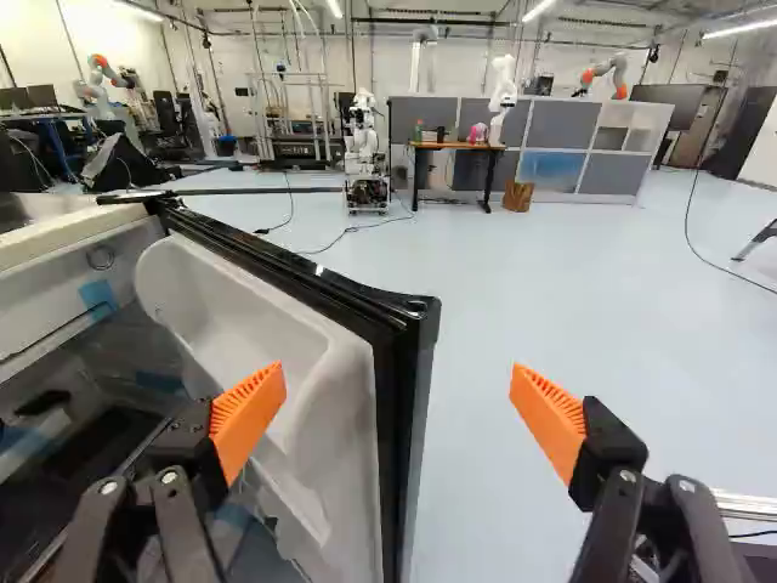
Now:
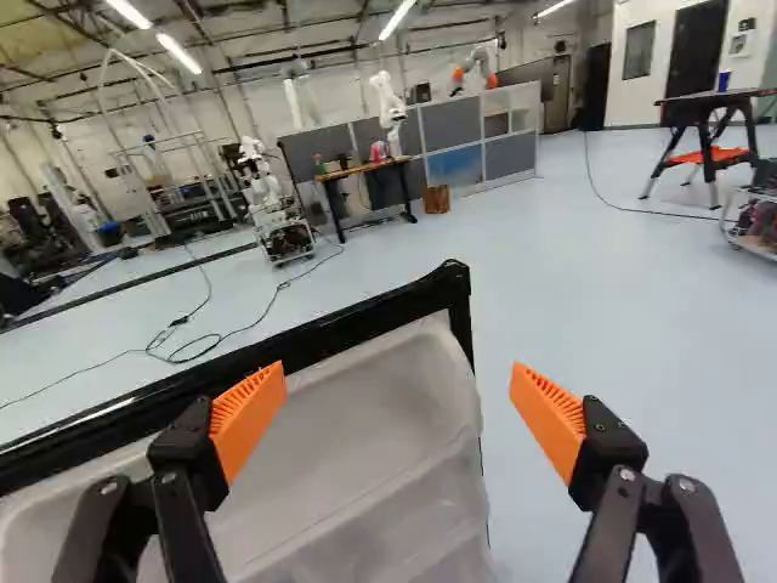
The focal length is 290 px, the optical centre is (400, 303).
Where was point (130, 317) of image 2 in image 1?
[225, 217]
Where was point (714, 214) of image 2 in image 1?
out of view
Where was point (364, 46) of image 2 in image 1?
[503, 25]
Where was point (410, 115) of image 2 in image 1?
[521, 106]
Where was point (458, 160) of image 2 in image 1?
[555, 164]
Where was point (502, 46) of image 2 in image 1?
[651, 59]
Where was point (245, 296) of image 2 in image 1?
[317, 229]
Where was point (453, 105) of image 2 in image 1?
[570, 105]
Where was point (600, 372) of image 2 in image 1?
[597, 386]
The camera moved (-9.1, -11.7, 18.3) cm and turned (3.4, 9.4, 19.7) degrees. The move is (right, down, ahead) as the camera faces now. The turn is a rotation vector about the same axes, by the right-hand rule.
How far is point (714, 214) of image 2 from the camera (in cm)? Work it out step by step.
Same point in image 1: out of view, so can't triangulate
Estimated depth ≈ 219.8 cm
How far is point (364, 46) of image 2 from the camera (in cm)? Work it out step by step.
Same point in image 1: (503, 25)
Lens distortion: too large to triangulate
Estimated depth ≈ 672.7 cm
